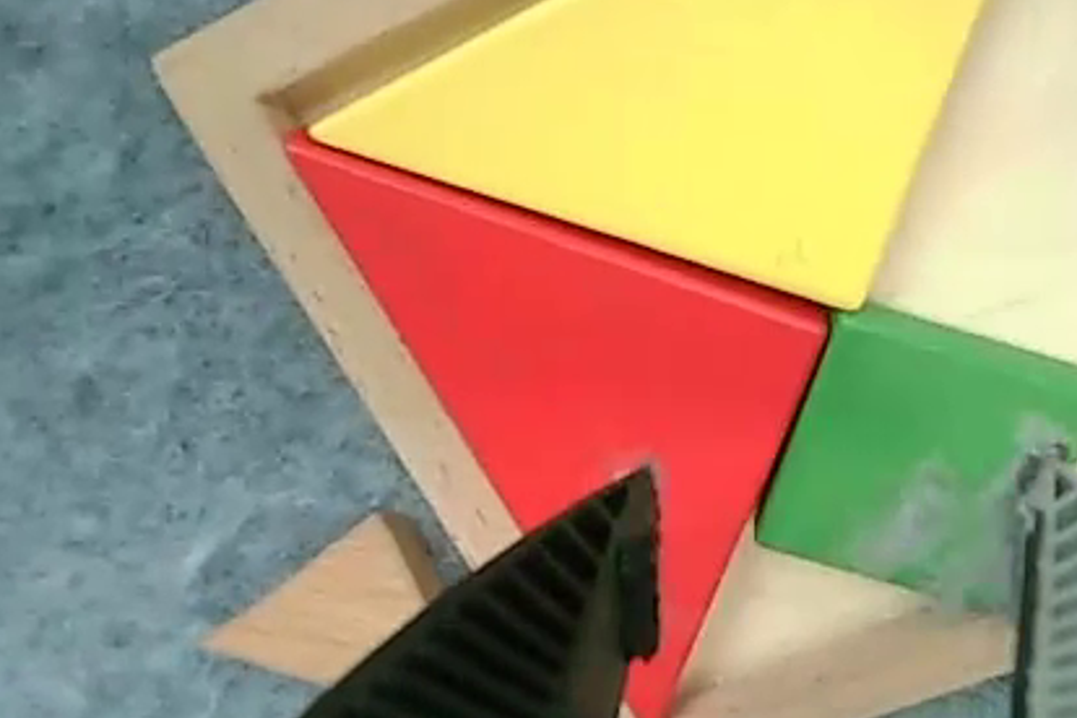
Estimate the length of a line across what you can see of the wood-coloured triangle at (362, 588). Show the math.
Actual size ≈ 3.0 cm
Edges: (258, 667), (424, 542)
Size in pixels = √((424 − 258)² + (667 − 542)²) = 208 px
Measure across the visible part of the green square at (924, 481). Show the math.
Actual size ≈ 3.6 cm
Edges: (892, 583), (971, 335)
Size in pixels = √((971 − 892)² + (583 − 335)²) = 260 px
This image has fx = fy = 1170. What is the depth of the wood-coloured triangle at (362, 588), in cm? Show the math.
Depth = focal length × actual size ÷ size in pixels = 1170 × 3.0 ÷ 208 = 16.9 cm
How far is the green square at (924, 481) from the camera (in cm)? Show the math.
Depth = focal length × actual size ÷ size in pixels = 1170 × 3.6 ÷ 260 = 16.2 cm
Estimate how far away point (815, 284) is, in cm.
14.1
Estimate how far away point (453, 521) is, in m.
0.16
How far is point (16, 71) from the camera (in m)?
0.15
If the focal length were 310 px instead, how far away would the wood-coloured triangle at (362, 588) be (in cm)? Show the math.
Depth = focal length × actual size ÷ size in pixels = 310 × 3.0 ÷ 208 = 4.5 cm
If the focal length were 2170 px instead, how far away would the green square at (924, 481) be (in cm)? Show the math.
Depth = focal length × actual size ÷ size in pixels = 2170 × 3.6 ÷ 260 = 30.0 cm
